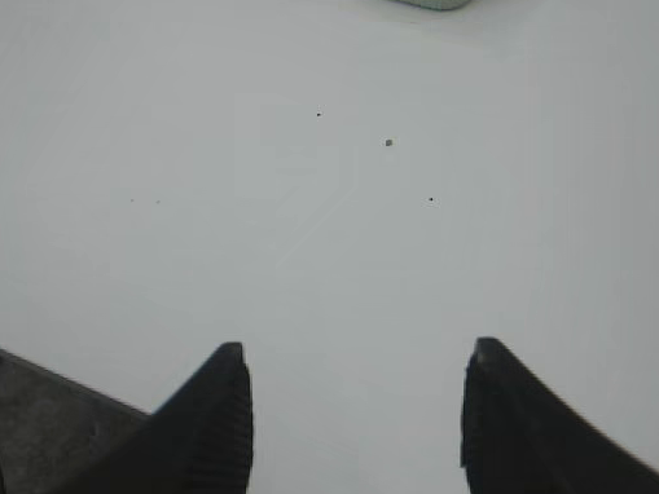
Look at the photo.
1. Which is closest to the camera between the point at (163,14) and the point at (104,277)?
The point at (104,277)
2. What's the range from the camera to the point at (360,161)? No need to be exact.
About 44 centimeters
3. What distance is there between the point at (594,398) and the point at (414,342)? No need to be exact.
About 10 centimeters
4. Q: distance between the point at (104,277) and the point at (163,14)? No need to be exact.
About 26 centimeters
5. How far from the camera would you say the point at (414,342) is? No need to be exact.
About 36 centimeters
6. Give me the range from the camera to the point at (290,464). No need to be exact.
About 33 centimeters
